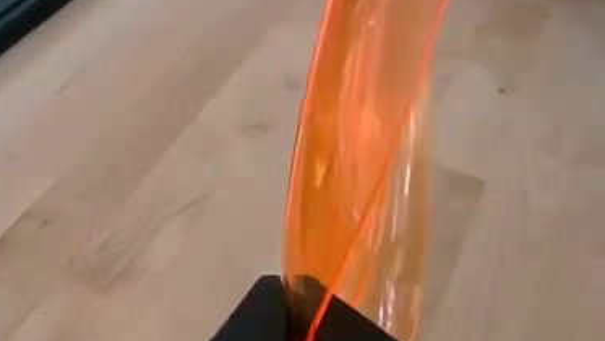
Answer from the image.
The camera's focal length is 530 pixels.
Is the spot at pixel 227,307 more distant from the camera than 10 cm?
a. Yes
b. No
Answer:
a
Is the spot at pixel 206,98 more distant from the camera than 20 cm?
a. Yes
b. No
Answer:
a
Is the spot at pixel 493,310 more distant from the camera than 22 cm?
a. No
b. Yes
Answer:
b
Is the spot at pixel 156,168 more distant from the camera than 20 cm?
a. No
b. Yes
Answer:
b
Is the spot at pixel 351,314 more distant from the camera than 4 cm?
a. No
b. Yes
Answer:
b
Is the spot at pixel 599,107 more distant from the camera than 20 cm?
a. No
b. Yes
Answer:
b
